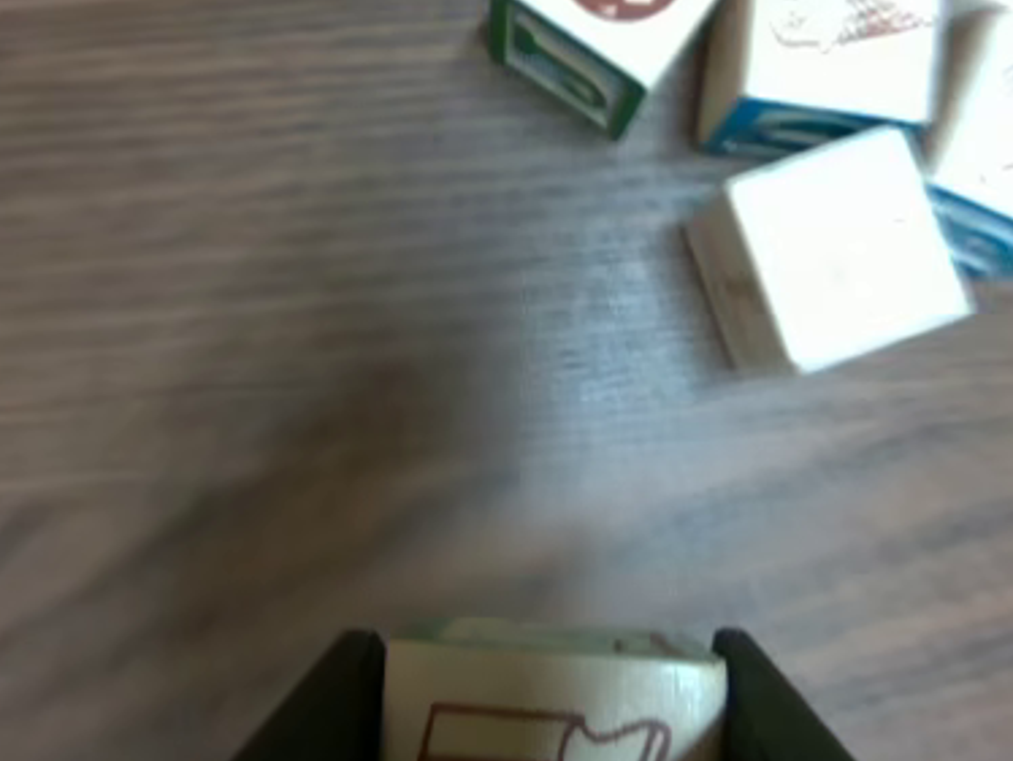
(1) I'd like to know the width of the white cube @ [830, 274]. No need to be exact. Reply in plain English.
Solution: The white cube @ [830, 274] is roughly 4 cm across.
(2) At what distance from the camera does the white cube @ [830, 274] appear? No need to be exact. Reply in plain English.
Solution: From the lens, the white cube @ [830, 274] is about 13 cm away.
